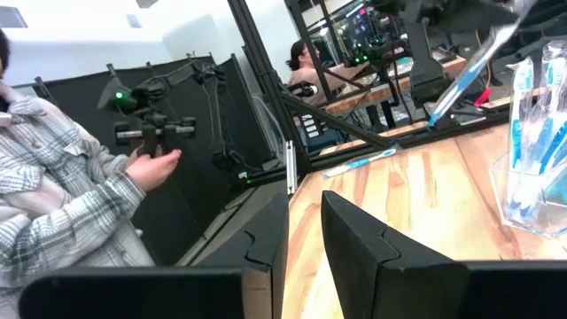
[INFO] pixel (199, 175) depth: 308 cm
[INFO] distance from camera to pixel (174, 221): 266 cm
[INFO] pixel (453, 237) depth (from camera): 37 cm
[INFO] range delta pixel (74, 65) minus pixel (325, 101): 82 cm
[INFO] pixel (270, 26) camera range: 307 cm
